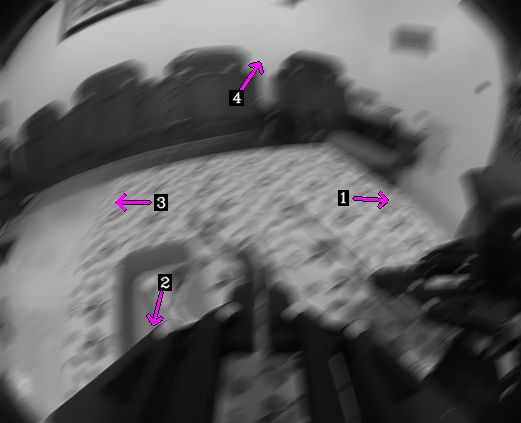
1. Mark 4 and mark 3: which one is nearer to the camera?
mark 3
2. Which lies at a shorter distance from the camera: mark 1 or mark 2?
mark 2
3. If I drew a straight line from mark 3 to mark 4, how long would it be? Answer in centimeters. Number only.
129.0
